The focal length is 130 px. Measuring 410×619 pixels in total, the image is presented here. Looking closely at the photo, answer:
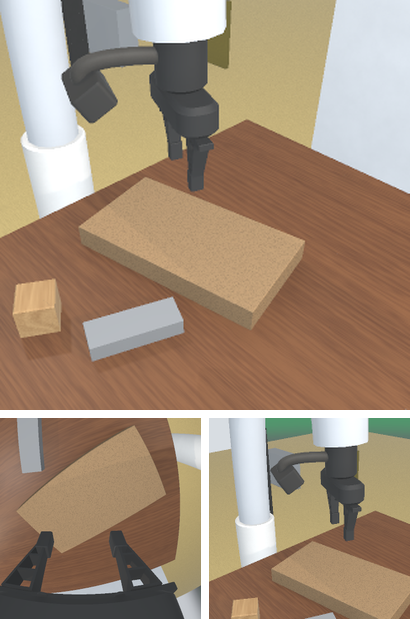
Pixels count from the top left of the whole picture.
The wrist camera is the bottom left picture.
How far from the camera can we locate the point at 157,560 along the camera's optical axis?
33.1 cm

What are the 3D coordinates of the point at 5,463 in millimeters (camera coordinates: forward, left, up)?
(158, 150, 90)

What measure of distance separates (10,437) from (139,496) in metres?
0.218

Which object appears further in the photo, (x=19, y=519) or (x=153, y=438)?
(x=19, y=519)

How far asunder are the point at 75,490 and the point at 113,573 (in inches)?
10.15

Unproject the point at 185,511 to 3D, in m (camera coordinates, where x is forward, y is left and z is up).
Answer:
(1.370, -1.030, 0.082)

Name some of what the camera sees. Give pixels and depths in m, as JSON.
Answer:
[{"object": "box", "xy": [95, 491], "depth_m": 0.179}, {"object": "block", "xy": [30, 444], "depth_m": 0.138}]

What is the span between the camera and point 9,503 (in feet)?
0.644

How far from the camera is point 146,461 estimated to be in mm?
162

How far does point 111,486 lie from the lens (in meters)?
0.178

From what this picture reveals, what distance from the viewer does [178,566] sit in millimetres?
2034

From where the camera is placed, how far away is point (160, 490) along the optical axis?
0.618 feet

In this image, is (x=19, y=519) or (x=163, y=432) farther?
(x=19, y=519)

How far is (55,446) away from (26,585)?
42.6 cm

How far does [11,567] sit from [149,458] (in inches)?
16.34

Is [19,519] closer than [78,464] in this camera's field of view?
No

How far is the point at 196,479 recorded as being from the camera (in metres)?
1.160

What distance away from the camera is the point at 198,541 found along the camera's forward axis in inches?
68.30
